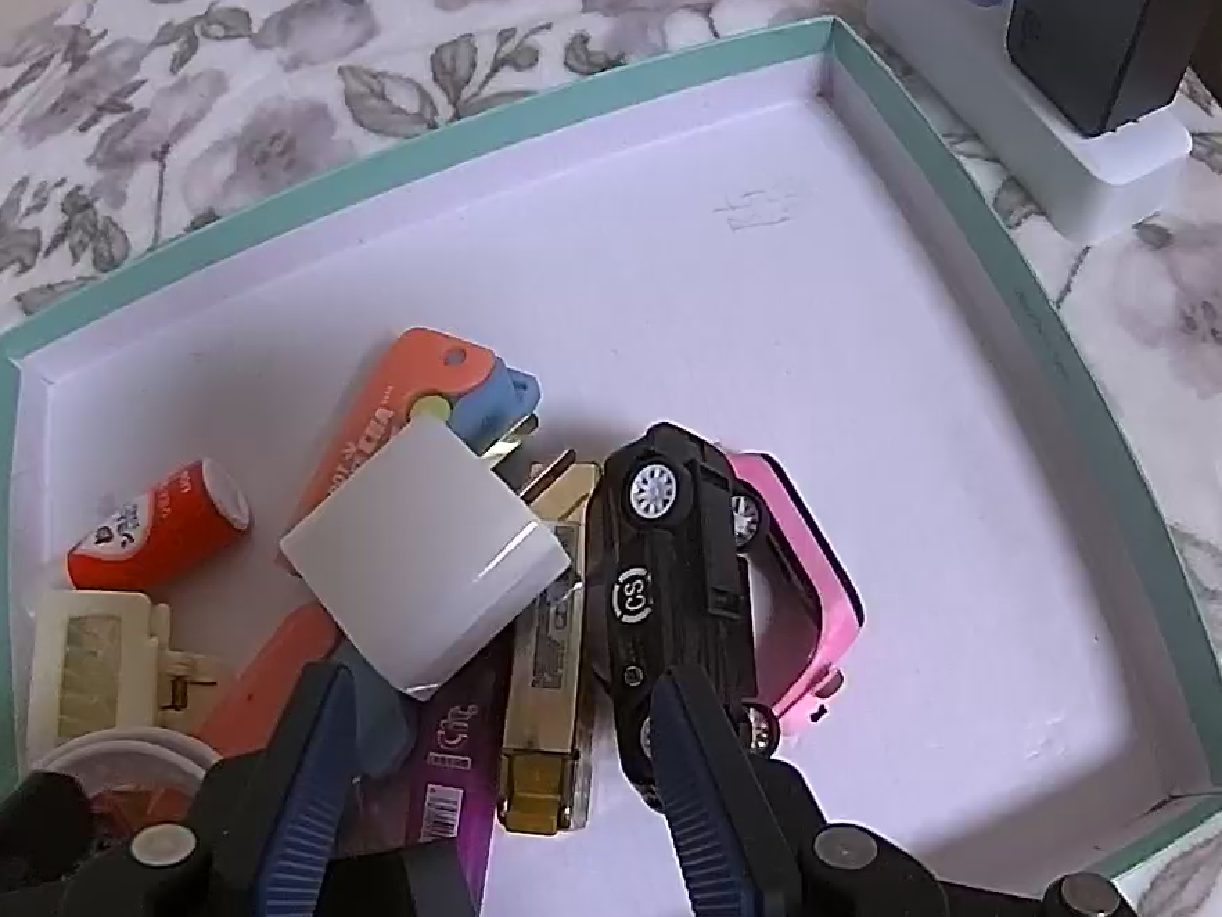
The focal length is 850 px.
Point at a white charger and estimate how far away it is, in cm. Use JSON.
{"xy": [431, 574], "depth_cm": 15.7}
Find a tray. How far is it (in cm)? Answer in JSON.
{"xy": [1006, 304], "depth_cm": 18.1}
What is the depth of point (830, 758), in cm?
16.8
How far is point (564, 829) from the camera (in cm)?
15.8
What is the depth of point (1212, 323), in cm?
17.7
